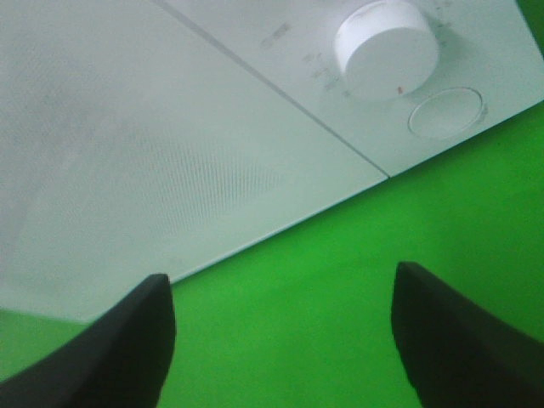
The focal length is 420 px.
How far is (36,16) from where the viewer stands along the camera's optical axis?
15.4cm

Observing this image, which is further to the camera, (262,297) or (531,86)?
(262,297)

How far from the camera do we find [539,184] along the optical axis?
219 millimetres

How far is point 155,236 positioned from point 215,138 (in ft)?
0.375

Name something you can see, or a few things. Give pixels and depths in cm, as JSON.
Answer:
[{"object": "round button", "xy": [446, 112], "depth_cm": 19.9}, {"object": "door", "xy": [127, 145], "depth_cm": 21.4}, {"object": "white knob", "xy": [386, 38], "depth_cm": 15.0}]

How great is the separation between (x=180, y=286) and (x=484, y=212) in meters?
0.232

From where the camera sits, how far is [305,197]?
25.8 cm

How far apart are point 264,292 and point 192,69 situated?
0.170 m

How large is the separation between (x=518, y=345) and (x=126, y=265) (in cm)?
29.2

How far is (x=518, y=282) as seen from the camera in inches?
8.13

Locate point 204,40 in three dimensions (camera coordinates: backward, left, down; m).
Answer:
(-0.165, 0.026, -0.057)

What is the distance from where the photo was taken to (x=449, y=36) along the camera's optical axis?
0.542ft

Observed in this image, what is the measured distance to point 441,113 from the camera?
199 millimetres

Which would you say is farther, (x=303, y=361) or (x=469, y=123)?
(x=303, y=361)

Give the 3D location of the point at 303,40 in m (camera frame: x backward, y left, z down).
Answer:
(-0.165, -0.012, -0.057)

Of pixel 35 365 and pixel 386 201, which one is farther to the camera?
pixel 386 201

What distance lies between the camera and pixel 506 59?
175 mm

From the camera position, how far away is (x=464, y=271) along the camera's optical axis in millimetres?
223
